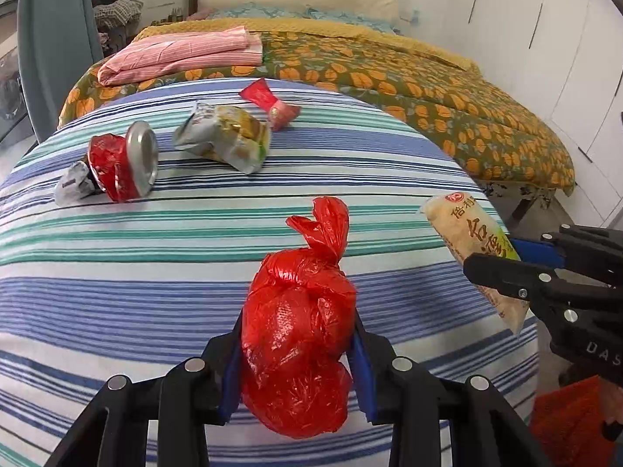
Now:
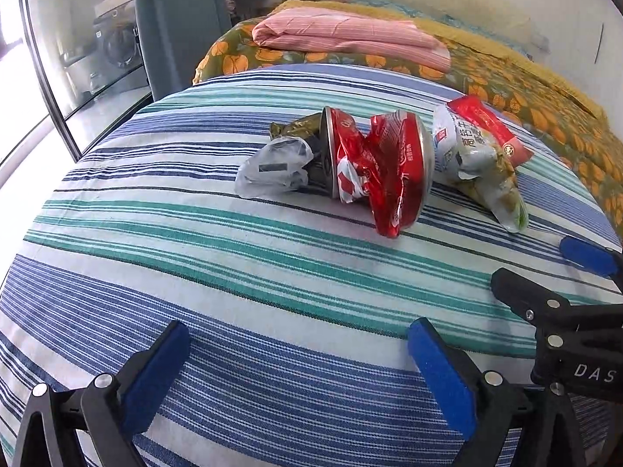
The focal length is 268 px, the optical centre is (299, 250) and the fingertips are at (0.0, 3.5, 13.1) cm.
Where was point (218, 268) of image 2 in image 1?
[50, 250]
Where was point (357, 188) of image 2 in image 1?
[101, 182]
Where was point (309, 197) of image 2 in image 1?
[99, 196]
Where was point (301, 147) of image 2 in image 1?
[82, 166]
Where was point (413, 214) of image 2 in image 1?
[130, 184]
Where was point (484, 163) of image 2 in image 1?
[209, 132]
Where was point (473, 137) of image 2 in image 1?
[202, 116]
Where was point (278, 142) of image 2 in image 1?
[73, 167]
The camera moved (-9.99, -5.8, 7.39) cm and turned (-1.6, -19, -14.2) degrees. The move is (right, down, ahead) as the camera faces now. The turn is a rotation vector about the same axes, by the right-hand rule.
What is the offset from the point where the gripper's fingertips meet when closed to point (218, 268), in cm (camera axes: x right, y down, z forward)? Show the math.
Same point in image 1: (50, 250)
Lens distortion: too large to triangulate
Estimated depth ~ 13.3 cm
Right of the camera ~ -4.2 cm
Down from the camera ~ 0.9 cm
From the fingertips = (right, down, depth) - fingertips = (-4.2, 0.9, 13.3) - (0.0, 3.5, 13.1) = (-4.2, -2.6, 0.2) cm
Would closing now pinch that exact spot? no
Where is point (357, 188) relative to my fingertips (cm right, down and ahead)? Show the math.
Same point in image 1: (101, 182)
Lens distortion: too large to triangulate
Estimated depth ~ 11.5 cm
Right of the camera ~ 2.6 cm
Down from the camera ~ -2.8 cm
From the fingertips = (right, down, depth) - fingertips = (2.6, -2.8, 11.5) - (0.0, 3.5, 13.1) = (2.6, -6.3, -1.6) cm
Would closing now pinch that exact spot? no
